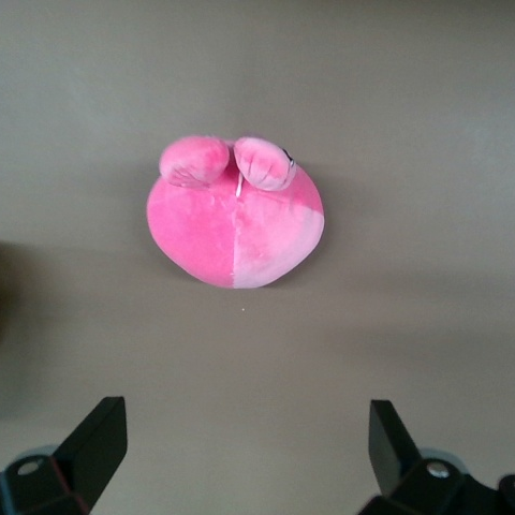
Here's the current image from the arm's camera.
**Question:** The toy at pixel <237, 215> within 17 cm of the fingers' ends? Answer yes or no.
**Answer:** no

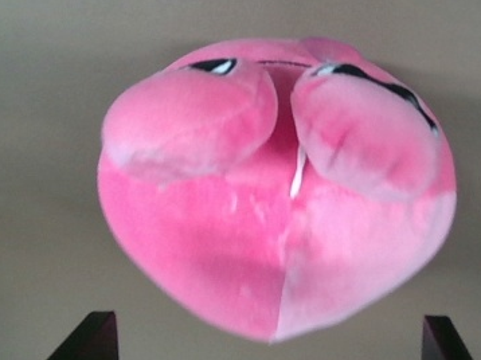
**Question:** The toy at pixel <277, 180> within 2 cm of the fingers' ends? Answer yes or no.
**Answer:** no

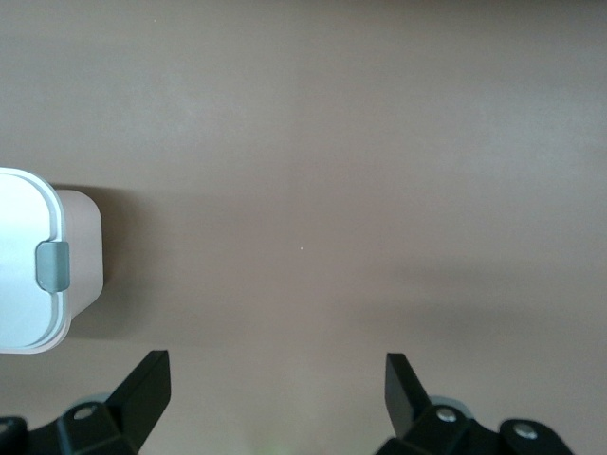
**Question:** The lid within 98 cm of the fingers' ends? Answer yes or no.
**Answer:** yes

